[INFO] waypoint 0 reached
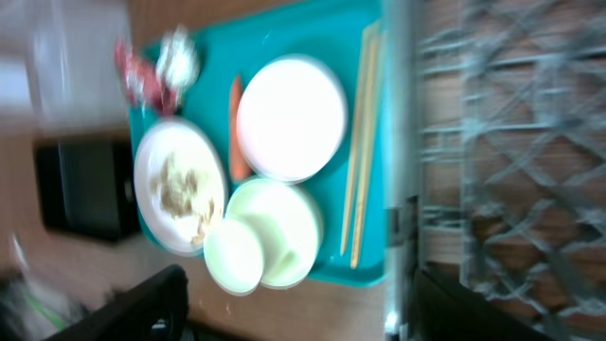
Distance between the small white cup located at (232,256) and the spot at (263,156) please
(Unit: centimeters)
around 10.9 cm
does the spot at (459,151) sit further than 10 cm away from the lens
yes
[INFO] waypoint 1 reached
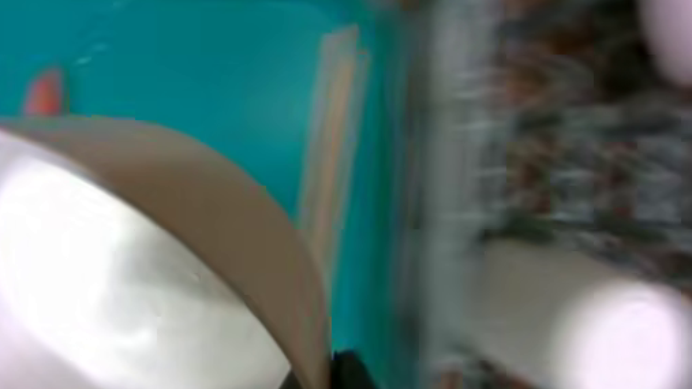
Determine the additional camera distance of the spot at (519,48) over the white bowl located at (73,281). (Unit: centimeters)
around 12.9 cm
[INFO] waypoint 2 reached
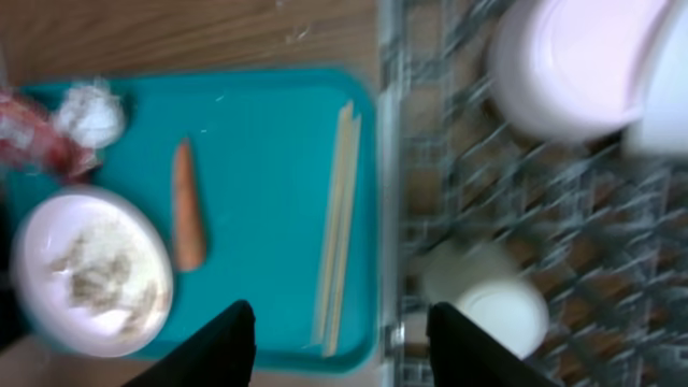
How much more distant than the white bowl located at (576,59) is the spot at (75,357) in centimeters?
around 22.0 cm
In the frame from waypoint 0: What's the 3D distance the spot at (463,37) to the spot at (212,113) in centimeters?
around 30.5 cm
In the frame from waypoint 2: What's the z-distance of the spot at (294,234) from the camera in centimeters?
around 35.0 cm
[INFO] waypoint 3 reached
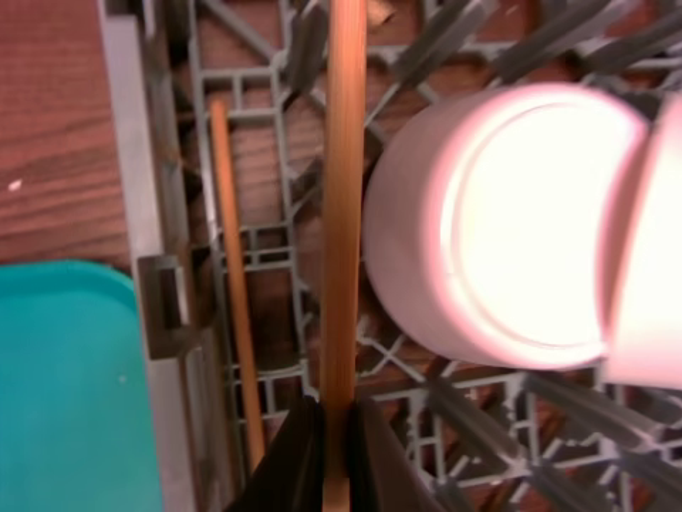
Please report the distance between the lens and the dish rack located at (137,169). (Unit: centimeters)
around 12.6 cm
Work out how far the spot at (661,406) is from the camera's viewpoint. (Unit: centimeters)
around 25.0 cm
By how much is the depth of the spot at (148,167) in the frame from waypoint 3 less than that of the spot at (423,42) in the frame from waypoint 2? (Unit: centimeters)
17.4 cm
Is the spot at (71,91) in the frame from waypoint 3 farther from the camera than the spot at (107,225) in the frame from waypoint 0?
no
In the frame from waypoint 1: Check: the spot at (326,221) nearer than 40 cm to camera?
yes
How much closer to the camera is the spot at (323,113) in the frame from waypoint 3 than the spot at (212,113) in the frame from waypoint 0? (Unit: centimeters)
19.2 cm
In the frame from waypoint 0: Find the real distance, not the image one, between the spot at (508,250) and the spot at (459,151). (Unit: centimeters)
around 9.5 cm
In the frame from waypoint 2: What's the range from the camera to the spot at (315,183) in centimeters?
around 33.8 cm
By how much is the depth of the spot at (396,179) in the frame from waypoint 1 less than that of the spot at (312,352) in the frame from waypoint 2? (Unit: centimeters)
11.6 cm
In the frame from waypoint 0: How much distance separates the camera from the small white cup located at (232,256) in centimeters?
around 30.9 cm
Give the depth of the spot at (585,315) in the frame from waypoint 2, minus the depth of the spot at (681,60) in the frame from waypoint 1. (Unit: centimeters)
10.2 cm
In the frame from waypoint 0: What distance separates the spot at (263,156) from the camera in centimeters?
around 33.7 cm
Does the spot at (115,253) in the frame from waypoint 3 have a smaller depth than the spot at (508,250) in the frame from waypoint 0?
yes
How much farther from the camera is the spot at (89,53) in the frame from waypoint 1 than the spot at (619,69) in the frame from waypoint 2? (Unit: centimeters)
4.8 cm
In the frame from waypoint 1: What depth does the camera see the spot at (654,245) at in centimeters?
around 27.6 cm
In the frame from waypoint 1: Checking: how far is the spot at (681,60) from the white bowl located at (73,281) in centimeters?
around 26.4 cm
